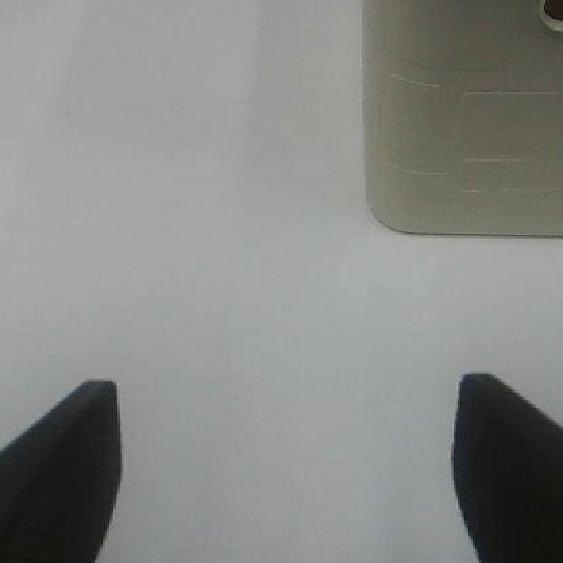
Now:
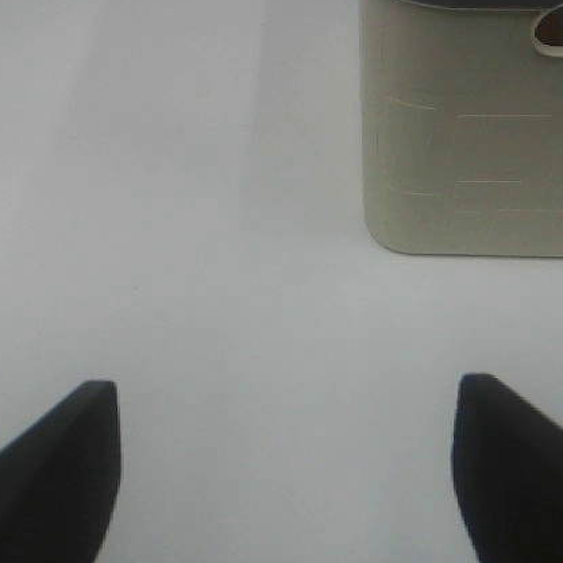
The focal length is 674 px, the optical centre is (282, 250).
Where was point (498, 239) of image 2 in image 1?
[502, 218]
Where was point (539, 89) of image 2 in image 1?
[547, 66]
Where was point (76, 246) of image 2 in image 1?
[74, 226]
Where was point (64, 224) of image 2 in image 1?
[62, 204]
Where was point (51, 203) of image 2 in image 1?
[49, 182]
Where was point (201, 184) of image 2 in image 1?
[201, 162]
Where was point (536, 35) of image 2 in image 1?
[545, 10]
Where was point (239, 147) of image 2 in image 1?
[239, 125]
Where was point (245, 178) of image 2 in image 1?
[245, 157]
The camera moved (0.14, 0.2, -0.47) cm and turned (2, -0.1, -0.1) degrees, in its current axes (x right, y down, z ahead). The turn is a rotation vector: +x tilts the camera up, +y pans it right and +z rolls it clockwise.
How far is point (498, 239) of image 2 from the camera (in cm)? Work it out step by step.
Same point in image 1: (502, 218)
Lens distortion: small
With the camera's turn undone = (502, 218) rotated by (-2, 0.1, 0.1) degrees = (503, 242)
Shift in x = 503 − 498 = 5 px, too small to triangulate
Depth ≈ 43.1 cm
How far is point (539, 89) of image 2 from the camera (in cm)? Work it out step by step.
Same point in image 1: (547, 66)
Lens distortion: small
With the camera's turn undone = (547, 66) rotated by (-2, 0.1, 0.1) degrees = (546, 91)
Shift in x = 546 − 539 = 7 px, too small to triangulate
Depth ≈ 32.8 cm
